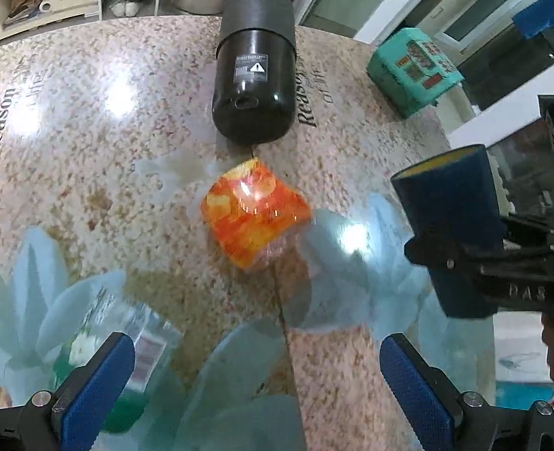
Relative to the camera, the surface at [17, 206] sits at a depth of 174 mm.
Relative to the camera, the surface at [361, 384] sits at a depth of 237 mm.
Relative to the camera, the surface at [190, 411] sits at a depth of 182 mm.
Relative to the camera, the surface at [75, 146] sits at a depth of 206 mm.
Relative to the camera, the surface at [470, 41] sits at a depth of 1712 mm.
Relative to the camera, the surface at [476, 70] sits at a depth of 1892 mm.
